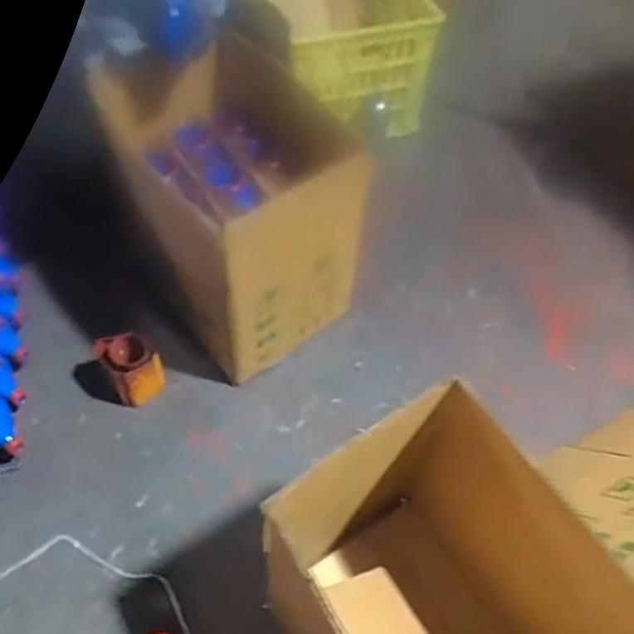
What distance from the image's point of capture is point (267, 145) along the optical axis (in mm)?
1171

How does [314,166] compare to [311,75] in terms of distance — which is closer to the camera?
[314,166]

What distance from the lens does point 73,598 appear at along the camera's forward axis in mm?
923

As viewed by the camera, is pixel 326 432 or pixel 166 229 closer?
pixel 166 229

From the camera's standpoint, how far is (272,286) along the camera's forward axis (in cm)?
111.0

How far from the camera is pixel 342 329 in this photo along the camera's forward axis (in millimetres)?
1176

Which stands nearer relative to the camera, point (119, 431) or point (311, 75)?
point (119, 431)

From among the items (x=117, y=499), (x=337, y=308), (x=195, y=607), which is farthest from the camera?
(x=337, y=308)

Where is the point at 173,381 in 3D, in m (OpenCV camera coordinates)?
(-0.250, 0.112, 1.110)

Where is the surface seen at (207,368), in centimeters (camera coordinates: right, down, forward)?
(-19.8, 9.2, 114.8)

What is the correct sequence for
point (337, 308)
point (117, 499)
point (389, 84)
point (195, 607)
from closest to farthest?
point (195, 607) → point (117, 499) → point (337, 308) → point (389, 84)

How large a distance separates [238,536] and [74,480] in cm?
27.4

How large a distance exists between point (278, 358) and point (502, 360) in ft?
1.351

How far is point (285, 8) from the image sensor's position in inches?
69.75

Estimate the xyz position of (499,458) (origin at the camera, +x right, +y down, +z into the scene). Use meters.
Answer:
(0.196, 0.153, 0.685)

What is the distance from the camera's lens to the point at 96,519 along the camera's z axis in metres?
0.988

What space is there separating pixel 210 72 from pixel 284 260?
1.158 ft

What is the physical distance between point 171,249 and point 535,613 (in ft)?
2.331

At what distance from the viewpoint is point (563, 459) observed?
0.982 metres

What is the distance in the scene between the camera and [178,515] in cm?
101.6

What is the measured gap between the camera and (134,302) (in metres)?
1.172

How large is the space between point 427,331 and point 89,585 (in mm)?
708

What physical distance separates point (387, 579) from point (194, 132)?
750mm
